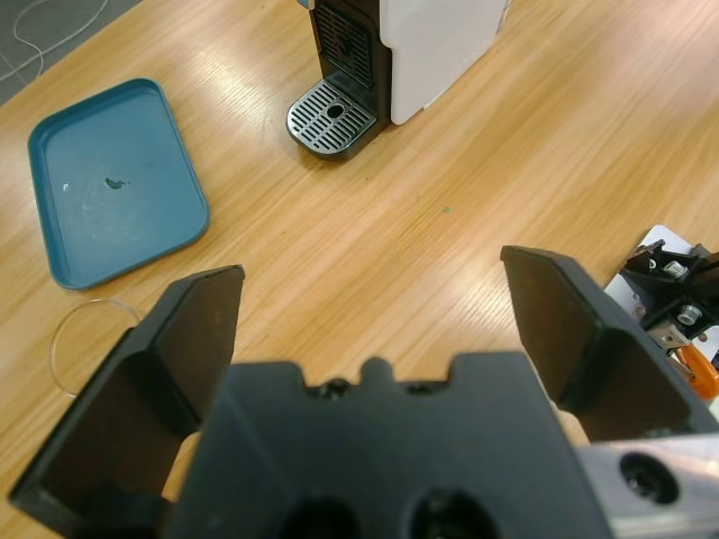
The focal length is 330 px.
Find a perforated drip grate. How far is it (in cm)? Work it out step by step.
Pixel: (326, 120)
Endpoints: (303, 144), (350, 97)
Size in pixels = sqrt((350 - 303)**2 + (144 - 97)**2) = 66 px
True size ~ 7.5 cm
Depth = focal length * true size / size in pixels = 330 * 7.5 / 66 = 37.5 cm
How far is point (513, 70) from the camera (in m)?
0.398
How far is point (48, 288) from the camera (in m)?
0.343
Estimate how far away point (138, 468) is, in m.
0.071
